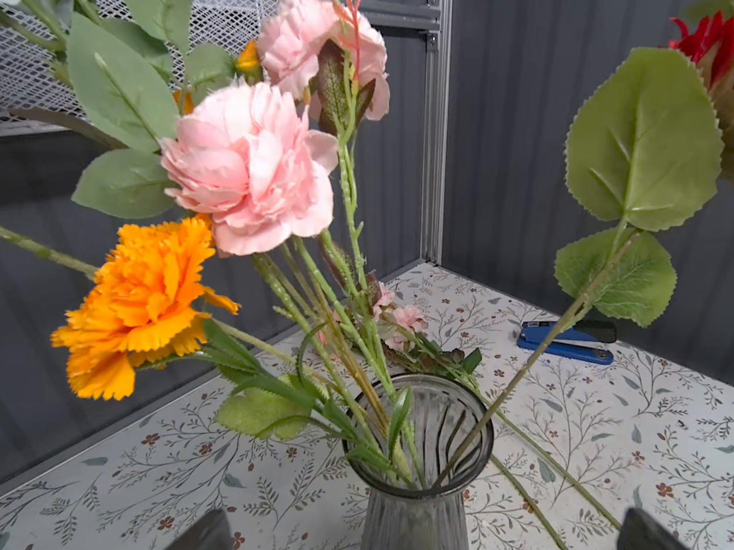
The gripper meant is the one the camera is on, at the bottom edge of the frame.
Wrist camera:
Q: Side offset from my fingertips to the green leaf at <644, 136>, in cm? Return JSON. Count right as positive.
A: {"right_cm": 10.4}
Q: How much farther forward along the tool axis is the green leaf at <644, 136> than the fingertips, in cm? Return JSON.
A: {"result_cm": 13.6}
